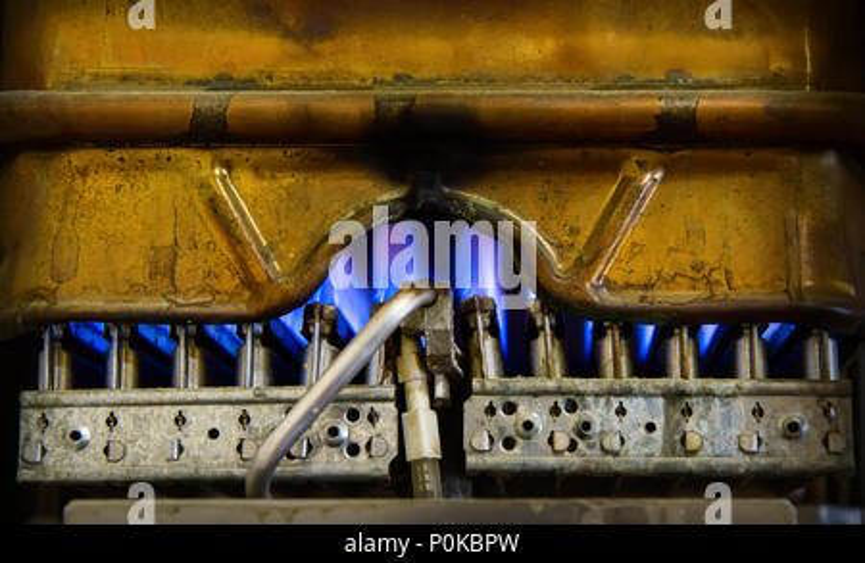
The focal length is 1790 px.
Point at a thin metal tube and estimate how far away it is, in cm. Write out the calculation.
Position in the image: (331, 387)
Endpoints: (247, 494), (416, 289)
Size in the image = √((416 − 247)² + (494 − 289)²) = 266 px
Actual size ≈ 8.0 cm
Distance from the camera = focal length × actual size ÷ size in the image = 1790 × 8.0 ÷ 266 = 53.8 cm
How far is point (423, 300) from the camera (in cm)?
57.2
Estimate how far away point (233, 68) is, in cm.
61.8
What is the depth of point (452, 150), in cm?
60.7
